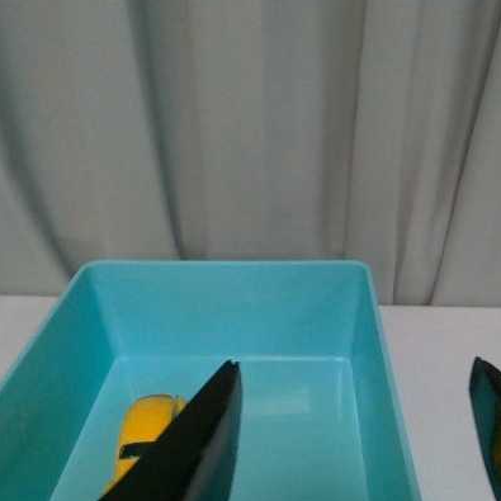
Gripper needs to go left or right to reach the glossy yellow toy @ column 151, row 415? Left.
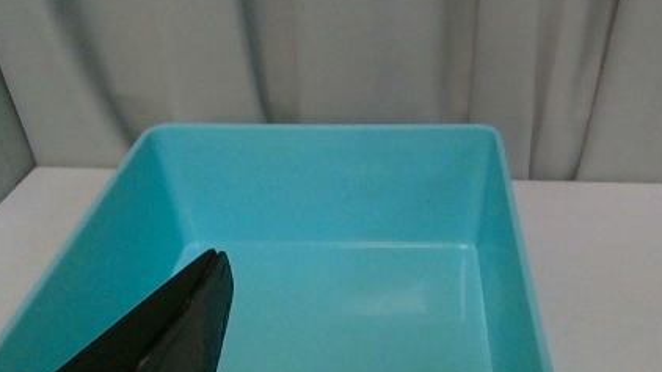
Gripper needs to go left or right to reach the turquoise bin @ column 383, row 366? Left.
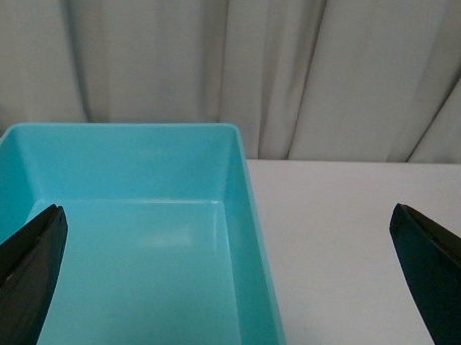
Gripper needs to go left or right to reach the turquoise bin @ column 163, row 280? Left.
